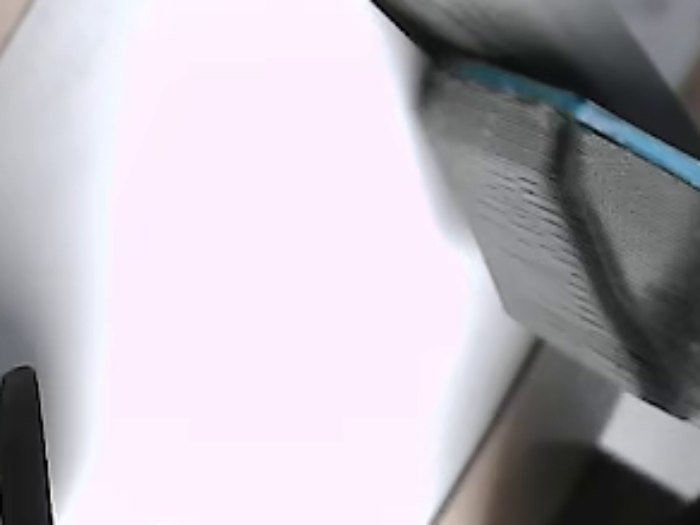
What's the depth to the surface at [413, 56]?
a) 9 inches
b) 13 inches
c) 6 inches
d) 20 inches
c

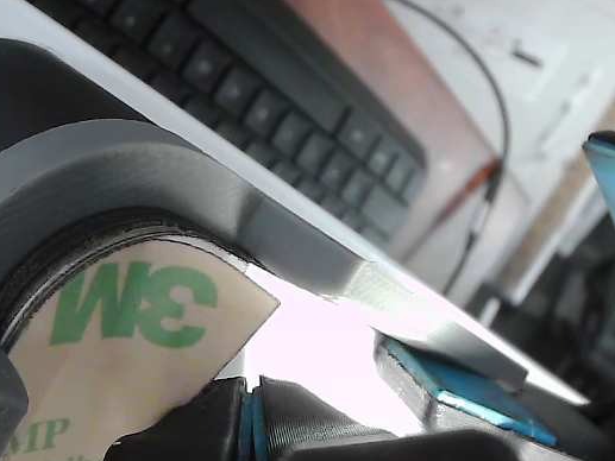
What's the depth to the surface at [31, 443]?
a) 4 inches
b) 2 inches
a

